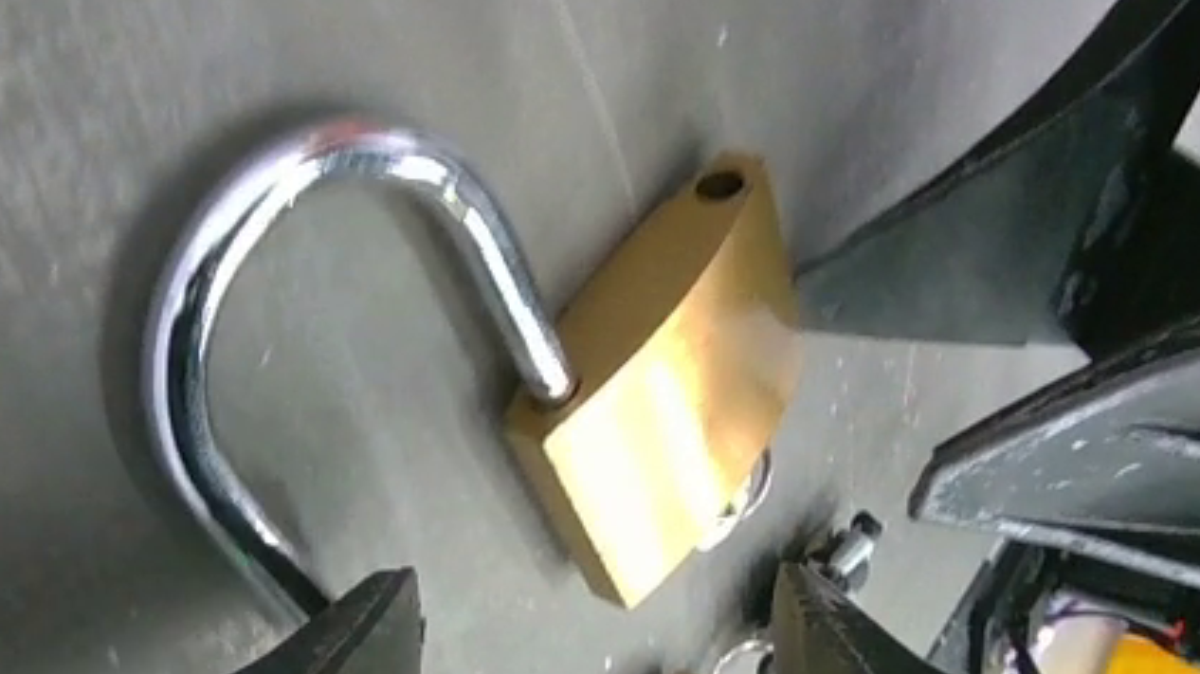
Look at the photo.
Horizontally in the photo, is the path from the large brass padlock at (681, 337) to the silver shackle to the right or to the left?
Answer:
left
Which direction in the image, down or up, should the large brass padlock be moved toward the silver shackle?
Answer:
up
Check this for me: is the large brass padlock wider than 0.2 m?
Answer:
Nope.
